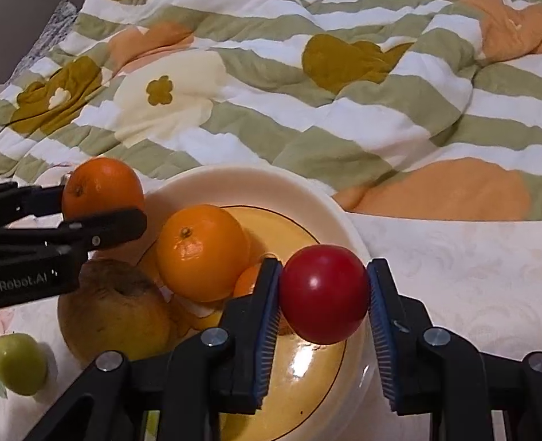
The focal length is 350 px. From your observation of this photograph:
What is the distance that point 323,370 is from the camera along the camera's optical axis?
0.182m

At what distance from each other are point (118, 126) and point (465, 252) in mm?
694

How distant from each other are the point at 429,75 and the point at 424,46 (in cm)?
7.6

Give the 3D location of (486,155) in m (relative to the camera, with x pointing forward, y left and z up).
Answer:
(0.393, -0.280, 0.081)

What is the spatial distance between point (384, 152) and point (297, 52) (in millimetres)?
276

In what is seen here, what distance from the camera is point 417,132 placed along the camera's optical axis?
406 mm

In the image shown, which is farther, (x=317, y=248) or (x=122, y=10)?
(x=122, y=10)

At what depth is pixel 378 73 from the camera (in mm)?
481

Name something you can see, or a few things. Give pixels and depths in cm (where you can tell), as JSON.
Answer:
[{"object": "green apple", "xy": [18, 364]}, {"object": "striped flowered quilt", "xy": [322, 77], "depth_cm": 54.4}, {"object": "mandarin", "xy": [250, 281]}, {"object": "red fruit", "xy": [325, 292], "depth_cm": 9.9}, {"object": "floral tablecloth", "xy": [522, 295], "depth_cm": 16.7}, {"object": "orange", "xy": [104, 189], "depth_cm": 18.7}]

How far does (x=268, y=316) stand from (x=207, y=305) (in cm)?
14.4

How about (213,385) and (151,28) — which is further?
(151,28)

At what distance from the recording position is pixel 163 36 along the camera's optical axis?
0.738m

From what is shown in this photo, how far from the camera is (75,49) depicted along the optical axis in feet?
2.852

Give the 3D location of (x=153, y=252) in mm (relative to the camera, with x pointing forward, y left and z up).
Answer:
(250, 87, -24)

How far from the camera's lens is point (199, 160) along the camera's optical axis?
54.7 cm

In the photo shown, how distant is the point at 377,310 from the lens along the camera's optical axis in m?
0.093

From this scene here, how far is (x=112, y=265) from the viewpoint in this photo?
20.1cm

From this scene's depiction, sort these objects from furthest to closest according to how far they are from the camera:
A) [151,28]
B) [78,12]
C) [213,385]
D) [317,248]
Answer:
[78,12], [151,28], [317,248], [213,385]
